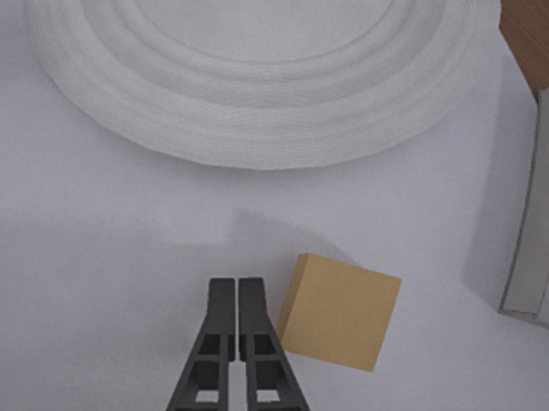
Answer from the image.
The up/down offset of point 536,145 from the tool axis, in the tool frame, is 4 centimeters up.
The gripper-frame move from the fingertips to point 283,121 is 2 centimeters to the right, 5 centimeters up and 4 centimeters forward.
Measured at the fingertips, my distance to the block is 4 centimeters.
